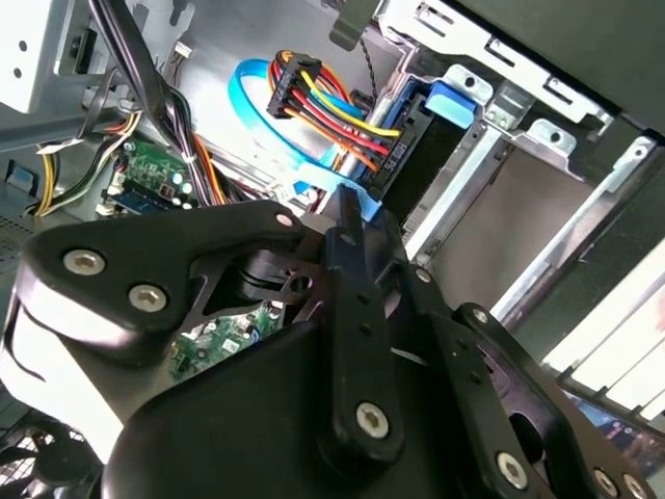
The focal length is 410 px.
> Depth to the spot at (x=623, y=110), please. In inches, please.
5.0
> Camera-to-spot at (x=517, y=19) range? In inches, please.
4.6
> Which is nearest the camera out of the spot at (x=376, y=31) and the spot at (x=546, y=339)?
spot at (x=546, y=339)
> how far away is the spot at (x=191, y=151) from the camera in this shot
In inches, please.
9.6
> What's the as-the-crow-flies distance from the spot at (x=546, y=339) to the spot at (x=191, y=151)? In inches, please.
8.2
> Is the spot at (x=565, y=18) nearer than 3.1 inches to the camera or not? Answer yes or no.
no
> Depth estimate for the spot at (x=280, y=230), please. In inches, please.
4.2
